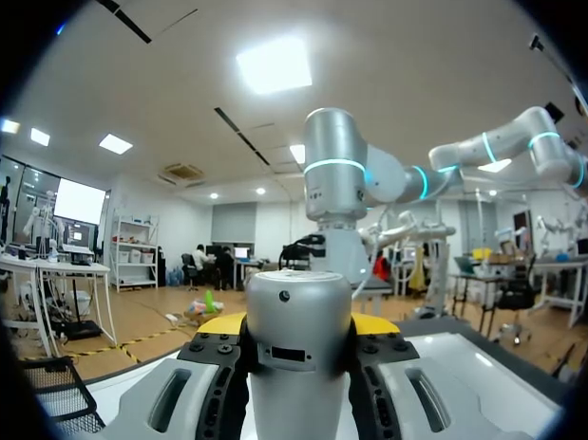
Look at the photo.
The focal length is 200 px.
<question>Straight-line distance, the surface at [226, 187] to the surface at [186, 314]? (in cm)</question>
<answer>About 320.8 cm.</answer>
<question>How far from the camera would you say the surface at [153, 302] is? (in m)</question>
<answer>About 2.610 m.</answer>
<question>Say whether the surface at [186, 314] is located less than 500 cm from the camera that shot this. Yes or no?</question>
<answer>Yes.</answer>
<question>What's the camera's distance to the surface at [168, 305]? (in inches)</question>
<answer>About 104.5 in.</answer>
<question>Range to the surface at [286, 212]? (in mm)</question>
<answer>About 5440 mm.</answer>
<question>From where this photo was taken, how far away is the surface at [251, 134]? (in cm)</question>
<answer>About 270.0 cm.</answer>
